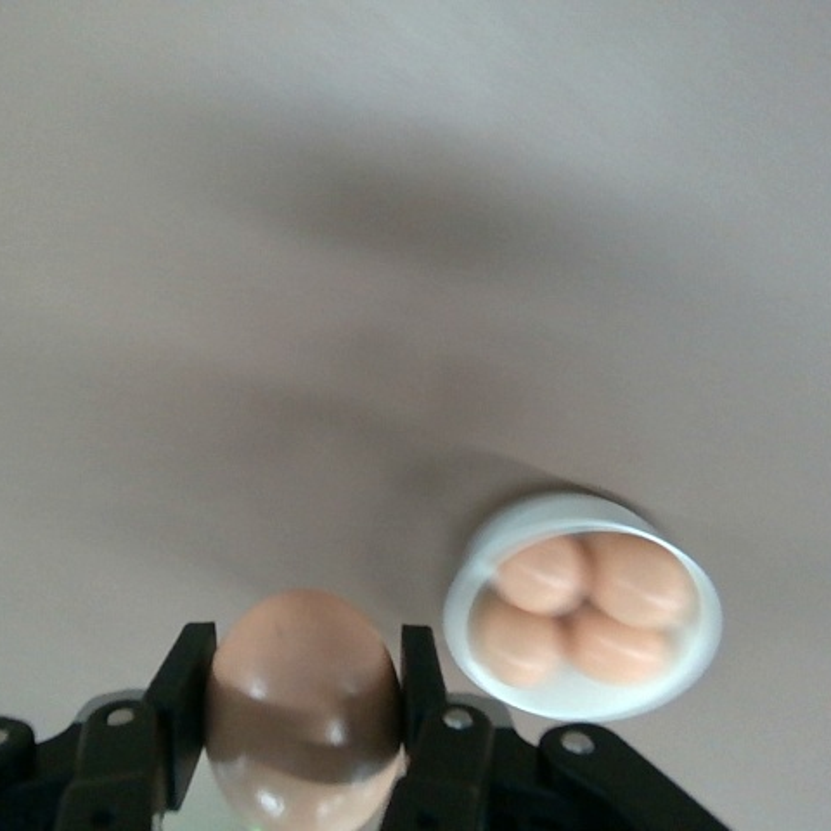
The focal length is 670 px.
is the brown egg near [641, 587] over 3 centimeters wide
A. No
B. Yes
B. Yes
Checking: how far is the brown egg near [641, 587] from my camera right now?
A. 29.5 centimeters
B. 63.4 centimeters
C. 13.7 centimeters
A. 29.5 centimeters
